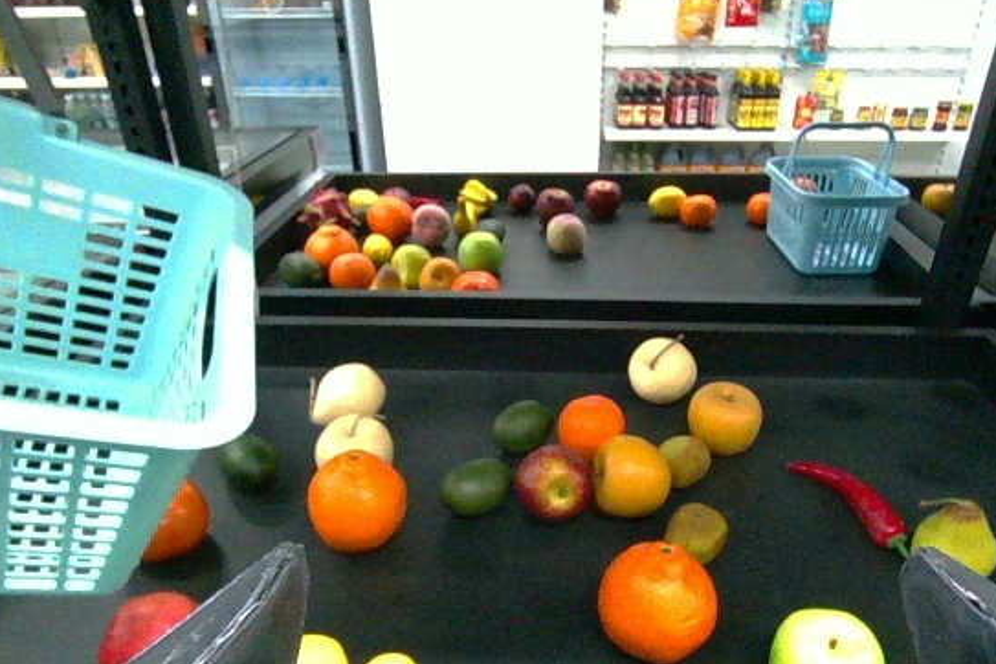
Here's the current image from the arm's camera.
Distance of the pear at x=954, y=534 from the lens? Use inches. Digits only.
26.1
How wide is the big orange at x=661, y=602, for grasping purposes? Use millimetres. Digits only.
97
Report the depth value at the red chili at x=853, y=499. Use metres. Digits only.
0.784
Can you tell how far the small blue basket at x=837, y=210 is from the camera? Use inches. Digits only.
57.0
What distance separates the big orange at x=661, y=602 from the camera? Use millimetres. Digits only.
577
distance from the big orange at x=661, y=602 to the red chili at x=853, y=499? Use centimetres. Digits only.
32.3
